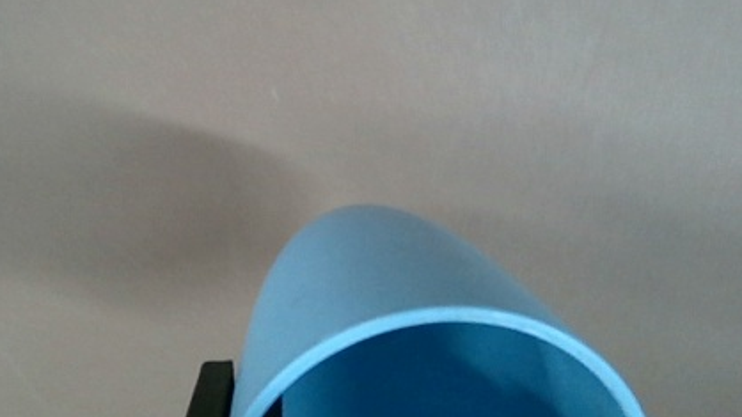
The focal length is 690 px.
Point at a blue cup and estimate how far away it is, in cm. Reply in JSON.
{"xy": [476, 403], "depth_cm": 18.5}
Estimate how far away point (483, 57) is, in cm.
27.7
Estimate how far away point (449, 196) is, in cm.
28.9
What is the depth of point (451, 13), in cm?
27.2
